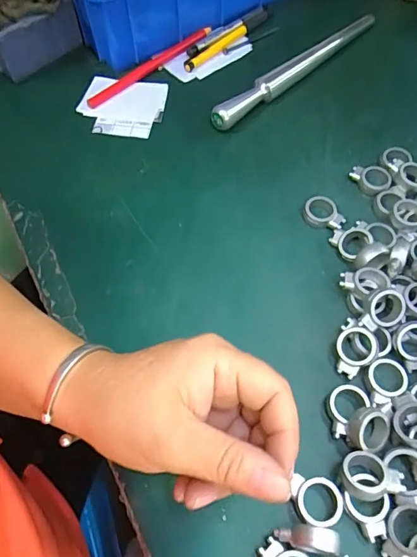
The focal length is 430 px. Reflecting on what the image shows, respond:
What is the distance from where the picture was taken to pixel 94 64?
45.8 cm

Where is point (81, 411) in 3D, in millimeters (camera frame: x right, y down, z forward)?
(-59, 62, 203)

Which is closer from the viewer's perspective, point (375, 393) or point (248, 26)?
point (375, 393)

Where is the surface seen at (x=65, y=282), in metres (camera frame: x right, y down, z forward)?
(-0.110, 0.003, 0.333)

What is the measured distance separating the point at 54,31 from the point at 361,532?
19.62 inches

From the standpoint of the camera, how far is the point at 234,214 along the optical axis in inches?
14.27

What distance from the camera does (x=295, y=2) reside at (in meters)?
0.489

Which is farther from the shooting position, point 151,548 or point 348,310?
point 348,310

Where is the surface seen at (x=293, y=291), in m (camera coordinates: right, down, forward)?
(0.065, 0.010, 0.330)

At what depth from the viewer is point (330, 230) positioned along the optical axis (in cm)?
34.9

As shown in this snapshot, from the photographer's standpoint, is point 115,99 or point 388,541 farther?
point 115,99

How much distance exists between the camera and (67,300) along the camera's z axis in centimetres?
32.6

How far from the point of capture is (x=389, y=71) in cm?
46.0

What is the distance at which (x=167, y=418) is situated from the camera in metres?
0.189

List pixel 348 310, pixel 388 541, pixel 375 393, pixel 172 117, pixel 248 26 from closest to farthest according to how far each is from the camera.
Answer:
pixel 388 541 < pixel 375 393 < pixel 348 310 < pixel 172 117 < pixel 248 26

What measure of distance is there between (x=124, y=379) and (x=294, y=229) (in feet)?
0.678

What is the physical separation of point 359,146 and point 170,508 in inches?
13.17

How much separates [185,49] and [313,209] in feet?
0.776

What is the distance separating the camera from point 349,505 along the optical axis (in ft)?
0.817

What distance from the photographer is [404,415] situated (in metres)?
0.273

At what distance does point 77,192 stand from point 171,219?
8.6cm

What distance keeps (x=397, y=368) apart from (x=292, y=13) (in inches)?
15.93

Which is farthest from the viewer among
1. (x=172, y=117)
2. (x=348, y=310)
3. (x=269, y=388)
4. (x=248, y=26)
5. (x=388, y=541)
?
(x=248, y=26)
